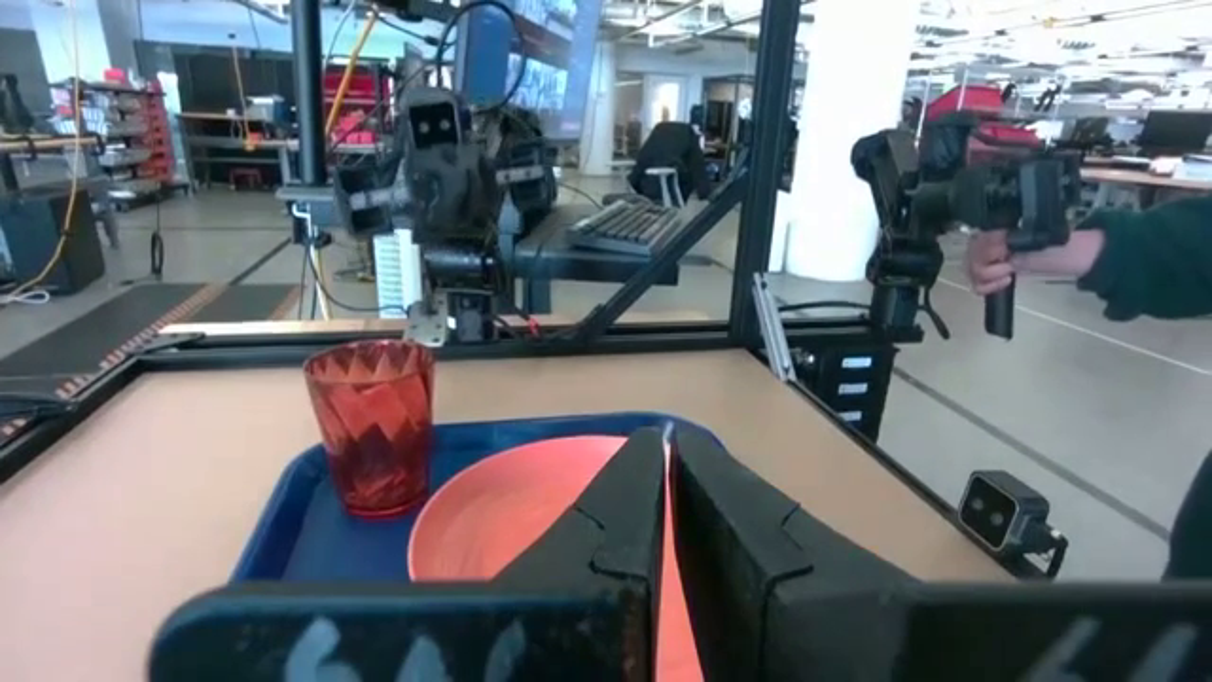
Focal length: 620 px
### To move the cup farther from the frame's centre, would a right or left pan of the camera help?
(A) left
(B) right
B

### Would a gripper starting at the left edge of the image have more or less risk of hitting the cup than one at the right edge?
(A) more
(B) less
A

